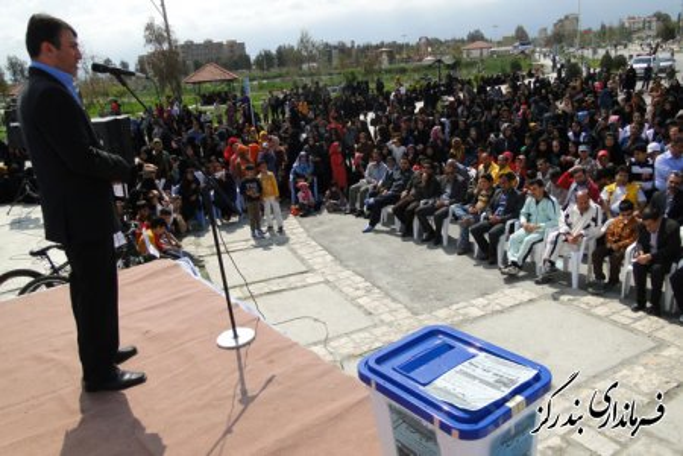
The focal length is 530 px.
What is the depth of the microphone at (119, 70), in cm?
293.2
